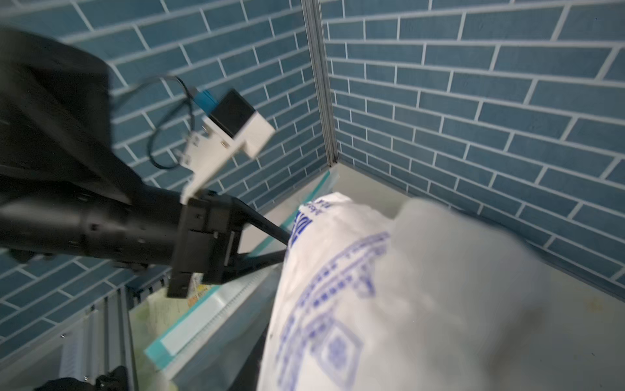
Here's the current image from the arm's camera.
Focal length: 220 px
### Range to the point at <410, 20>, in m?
0.426 m.

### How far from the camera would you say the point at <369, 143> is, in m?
0.685 m.

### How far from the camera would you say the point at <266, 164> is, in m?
0.705 m.

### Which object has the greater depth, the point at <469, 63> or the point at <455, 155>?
The point at <455, 155>.

